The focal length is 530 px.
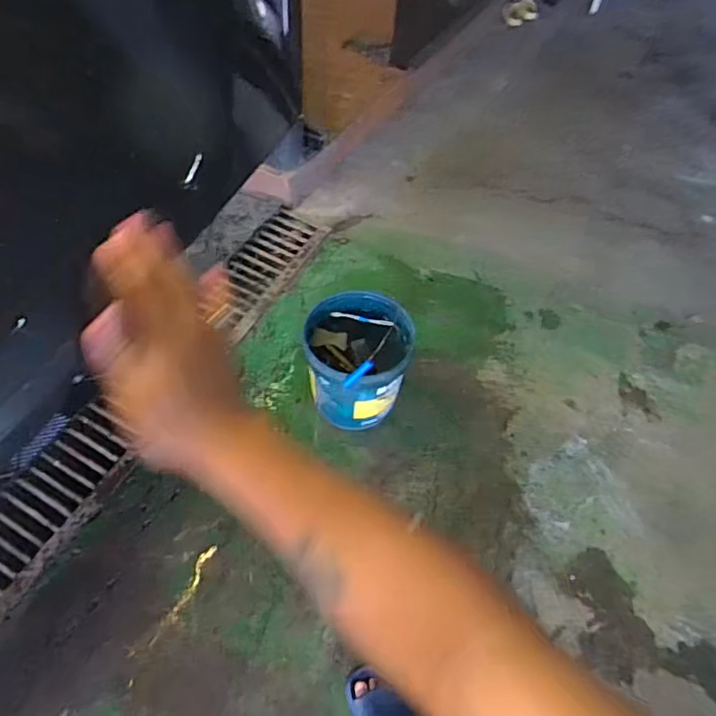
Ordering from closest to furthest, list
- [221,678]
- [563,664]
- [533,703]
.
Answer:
[533,703] < [563,664] < [221,678]

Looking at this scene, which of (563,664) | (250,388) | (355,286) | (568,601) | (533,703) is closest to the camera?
(533,703)

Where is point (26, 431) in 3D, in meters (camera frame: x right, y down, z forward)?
(-0.939, 0.208, 1.502)

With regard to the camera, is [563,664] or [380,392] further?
[380,392]

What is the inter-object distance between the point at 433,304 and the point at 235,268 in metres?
0.759

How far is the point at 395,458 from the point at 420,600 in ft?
3.925

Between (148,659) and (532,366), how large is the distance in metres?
1.410

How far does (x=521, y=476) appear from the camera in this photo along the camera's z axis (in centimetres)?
157.2

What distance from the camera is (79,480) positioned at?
153.3cm

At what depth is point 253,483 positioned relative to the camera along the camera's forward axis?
38.1 centimetres

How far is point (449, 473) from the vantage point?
72.44 inches

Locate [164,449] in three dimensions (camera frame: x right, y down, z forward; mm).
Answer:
(-139, 65, 381)

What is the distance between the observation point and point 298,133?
86.25 inches

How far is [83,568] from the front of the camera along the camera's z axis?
1.413m

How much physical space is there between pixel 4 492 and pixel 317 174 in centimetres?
168.6

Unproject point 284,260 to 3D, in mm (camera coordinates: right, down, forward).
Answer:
(-295, -392, 2138)

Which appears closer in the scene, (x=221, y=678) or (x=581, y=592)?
(x=221, y=678)

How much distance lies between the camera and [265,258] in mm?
2148

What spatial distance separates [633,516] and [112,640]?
142.9 cm

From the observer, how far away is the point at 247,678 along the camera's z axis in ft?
4.128

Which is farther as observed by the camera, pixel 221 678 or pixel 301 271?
pixel 301 271

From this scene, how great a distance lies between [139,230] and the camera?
1.307 ft

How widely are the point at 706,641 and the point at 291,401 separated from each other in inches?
53.05
